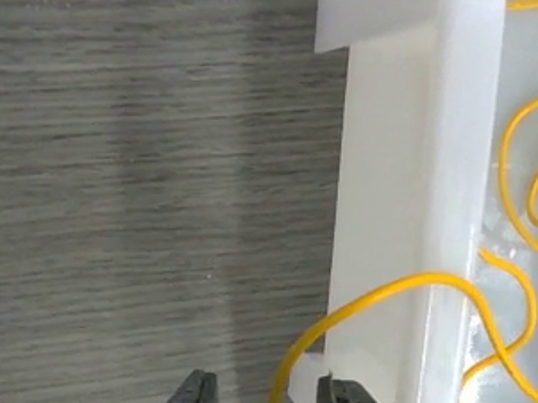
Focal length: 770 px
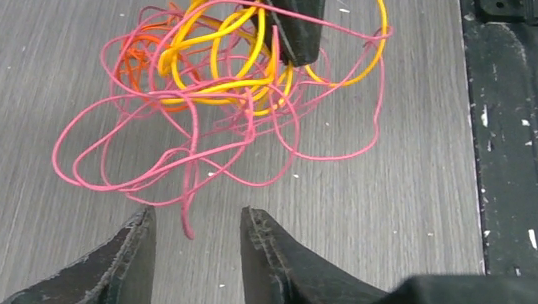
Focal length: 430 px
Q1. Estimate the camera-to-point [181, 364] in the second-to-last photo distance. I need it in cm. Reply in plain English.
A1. Point [181, 364] in the second-to-last photo sits 20.2cm from the camera.

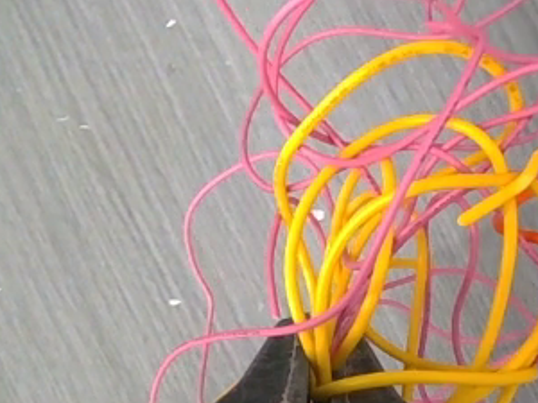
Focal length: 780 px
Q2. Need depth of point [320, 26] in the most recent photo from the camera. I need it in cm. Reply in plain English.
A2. The z-distance from the camera to point [320, 26] in the most recent photo is 24.6cm.

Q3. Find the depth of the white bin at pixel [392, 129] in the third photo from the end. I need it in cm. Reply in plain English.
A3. The distance from the camera to the white bin at pixel [392, 129] in the third photo from the end is 16.0cm.

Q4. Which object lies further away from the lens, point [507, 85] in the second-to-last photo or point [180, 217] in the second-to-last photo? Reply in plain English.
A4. As for point [507, 85] in the second-to-last photo and point [180, 217] in the second-to-last photo, the farther away is point [507, 85] in the second-to-last photo.

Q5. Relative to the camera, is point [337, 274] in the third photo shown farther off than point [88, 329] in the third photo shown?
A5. no

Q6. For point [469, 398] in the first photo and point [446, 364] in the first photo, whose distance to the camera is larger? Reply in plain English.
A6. Of point [469, 398] in the first photo and point [446, 364] in the first photo, the one sitting further away is point [469, 398] in the first photo.

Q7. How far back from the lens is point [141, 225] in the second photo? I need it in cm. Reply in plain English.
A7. The distance from the camera to point [141, 225] in the second photo is 11.8cm.

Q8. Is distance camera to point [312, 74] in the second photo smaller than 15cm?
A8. no

